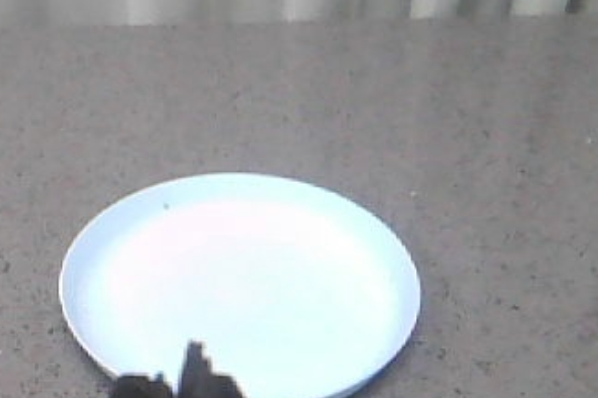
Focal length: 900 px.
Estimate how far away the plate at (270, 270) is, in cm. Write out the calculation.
Actual span ≈ 18.3 cm
Edges: (73, 240), (408, 336)
Span in pixels = √((408 - 73)² + (336 - 240)²) = 348 px
Depth = focal length · actual span / span in pixels = 900 · 18.3 / 348 = 47.3 cm
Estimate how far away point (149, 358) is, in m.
0.445
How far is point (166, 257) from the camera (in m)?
0.507
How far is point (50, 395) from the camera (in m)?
0.429
